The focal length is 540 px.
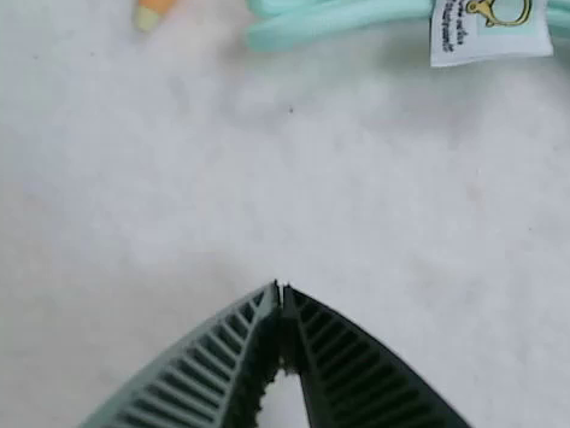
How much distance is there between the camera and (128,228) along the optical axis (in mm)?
140

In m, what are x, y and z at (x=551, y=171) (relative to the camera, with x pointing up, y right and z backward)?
(0.010, 0.066, -0.132)

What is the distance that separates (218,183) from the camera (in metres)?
0.14

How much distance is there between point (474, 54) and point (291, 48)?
0.05 m

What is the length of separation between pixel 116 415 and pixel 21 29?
0.11 metres

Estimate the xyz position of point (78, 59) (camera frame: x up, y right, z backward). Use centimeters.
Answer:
(4.1, -5.5, -14.9)

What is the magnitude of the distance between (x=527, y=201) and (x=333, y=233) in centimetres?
4.8

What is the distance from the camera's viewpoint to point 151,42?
0.15m

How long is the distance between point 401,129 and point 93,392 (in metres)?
0.10

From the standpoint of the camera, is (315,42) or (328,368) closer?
(328,368)

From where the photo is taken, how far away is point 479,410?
0.411 feet

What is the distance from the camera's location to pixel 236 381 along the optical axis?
0.10 metres

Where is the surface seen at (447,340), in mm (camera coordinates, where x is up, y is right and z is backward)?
(-30, 39, -128)

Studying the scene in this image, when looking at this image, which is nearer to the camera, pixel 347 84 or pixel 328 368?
pixel 328 368

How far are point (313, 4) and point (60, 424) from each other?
0.381ft

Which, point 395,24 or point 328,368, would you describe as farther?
point 395,24

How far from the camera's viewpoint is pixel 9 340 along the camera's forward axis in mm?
138

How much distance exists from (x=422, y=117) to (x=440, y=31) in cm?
2.6

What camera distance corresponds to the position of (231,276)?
13.5cm

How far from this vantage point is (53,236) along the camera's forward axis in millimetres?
141

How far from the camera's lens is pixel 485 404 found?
12.5 centimetres
